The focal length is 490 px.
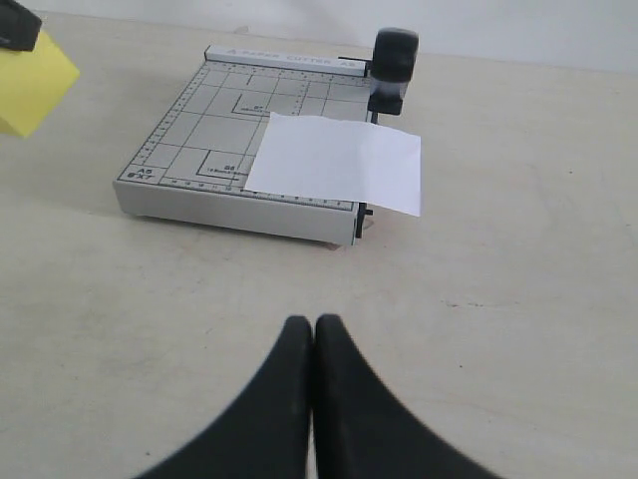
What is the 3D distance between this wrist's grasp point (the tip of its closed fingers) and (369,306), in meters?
0.213

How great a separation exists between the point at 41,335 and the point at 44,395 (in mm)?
42

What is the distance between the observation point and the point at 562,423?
27.4cm

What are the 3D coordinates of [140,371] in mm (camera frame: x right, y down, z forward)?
(-101, 93, 289)

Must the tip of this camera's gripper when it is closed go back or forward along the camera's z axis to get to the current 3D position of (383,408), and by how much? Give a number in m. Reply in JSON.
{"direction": "back", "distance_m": 0.042}

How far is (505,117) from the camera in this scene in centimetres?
51.3

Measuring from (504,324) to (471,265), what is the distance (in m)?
0.051

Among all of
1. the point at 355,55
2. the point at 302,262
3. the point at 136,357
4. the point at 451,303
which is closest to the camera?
the point at 136,357

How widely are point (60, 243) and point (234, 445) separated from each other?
0.343 metres

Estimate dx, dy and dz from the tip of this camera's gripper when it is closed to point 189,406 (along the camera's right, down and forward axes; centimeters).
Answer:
(-6.9, 7.3, 15.4)

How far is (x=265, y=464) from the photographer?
0.202 ft

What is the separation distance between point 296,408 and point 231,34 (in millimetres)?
637

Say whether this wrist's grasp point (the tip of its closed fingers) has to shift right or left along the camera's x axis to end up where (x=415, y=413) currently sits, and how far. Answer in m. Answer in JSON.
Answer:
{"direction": "right", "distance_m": 0.056}

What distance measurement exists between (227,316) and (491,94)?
39.4cm

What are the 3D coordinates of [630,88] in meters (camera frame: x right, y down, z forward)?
(0.361, -0.141, 0.567)

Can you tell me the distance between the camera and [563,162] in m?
0.456

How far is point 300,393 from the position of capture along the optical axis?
0.271 feet

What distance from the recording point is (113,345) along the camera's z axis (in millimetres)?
302

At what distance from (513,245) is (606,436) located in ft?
0.467

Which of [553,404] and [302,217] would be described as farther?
[302,217]

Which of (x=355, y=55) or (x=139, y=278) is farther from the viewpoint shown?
(x=355, y=55)

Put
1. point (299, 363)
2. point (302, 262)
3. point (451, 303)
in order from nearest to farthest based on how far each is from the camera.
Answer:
point (299, 363), point (451, 303), point (302, 262)

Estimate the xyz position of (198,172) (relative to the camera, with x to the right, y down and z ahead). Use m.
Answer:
(-0.086, -0.030, 0.368)

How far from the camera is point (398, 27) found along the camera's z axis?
61.0cm

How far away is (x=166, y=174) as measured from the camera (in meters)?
0.366

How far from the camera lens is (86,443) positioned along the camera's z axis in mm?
259

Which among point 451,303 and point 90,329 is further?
point 451,303
